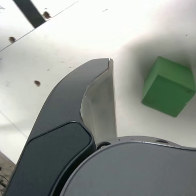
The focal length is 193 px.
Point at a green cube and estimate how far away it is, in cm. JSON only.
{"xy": [169, 86], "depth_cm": 17.8}
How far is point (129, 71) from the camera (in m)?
0.227
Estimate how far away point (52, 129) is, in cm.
7.2
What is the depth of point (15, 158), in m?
0.421
